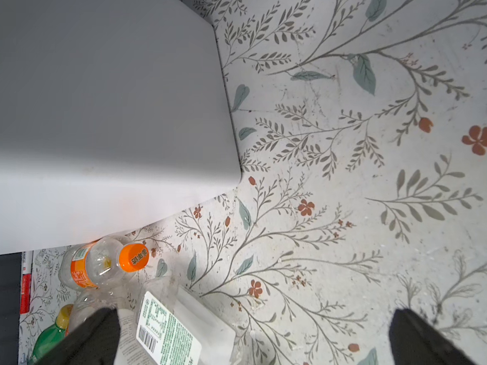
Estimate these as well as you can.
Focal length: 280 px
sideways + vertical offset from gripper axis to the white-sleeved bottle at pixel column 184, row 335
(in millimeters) Left: 64 mm, down: 164 mm.
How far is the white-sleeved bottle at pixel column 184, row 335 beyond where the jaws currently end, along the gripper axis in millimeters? 105 mm.
